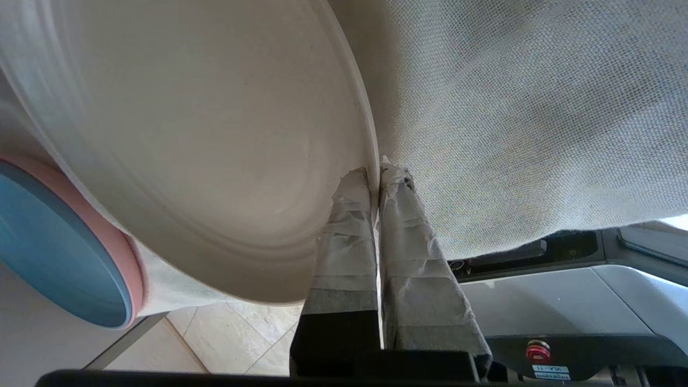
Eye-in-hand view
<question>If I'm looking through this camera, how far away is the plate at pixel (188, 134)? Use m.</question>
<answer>0.184 m</answer>
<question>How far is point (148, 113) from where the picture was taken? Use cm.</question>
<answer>18.6 cm</answer>
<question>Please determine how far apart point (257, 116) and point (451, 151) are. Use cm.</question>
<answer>8.6 cm</answer>
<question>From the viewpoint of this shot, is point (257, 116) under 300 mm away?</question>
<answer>yes</answer>
